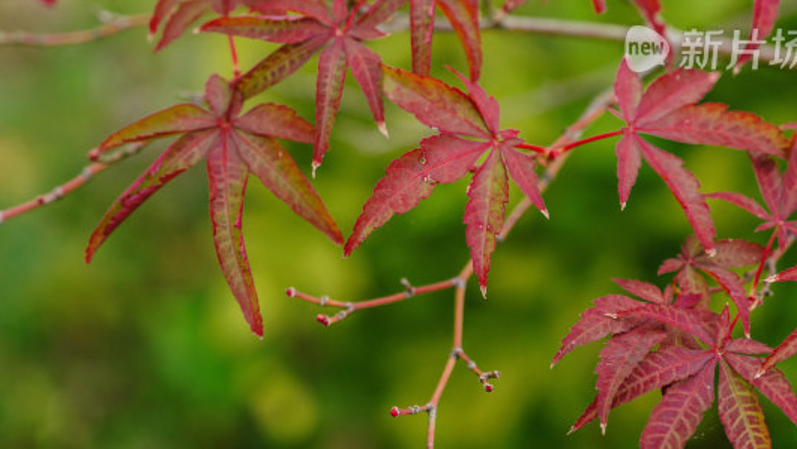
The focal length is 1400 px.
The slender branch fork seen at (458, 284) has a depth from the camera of 37.9 cm.
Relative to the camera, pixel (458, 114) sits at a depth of 35.4 cm.
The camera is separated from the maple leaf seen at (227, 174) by 35.9 cm.
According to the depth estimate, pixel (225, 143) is 36.2 cm from the camera.
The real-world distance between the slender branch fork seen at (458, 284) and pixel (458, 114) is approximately 5.3 cm.
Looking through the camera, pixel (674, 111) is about 35.8 cm away.
